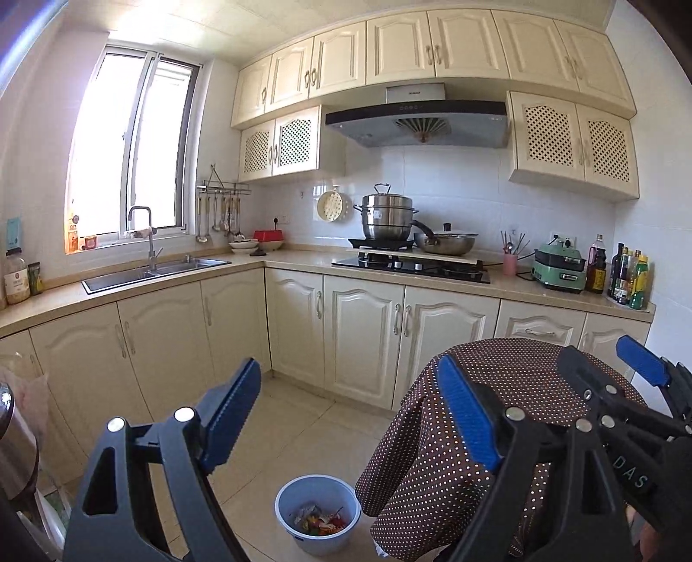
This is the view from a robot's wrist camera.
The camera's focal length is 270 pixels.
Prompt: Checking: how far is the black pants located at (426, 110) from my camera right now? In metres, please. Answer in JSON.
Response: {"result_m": null}

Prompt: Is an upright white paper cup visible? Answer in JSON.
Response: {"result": false}

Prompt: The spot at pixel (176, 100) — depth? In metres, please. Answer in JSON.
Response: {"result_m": 1.29}

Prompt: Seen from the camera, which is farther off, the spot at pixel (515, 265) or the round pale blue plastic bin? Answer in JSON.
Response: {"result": "spot at pixel (515, 265)"}

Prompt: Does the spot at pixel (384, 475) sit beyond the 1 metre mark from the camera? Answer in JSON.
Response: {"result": false}

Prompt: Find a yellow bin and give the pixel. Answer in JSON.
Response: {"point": null}

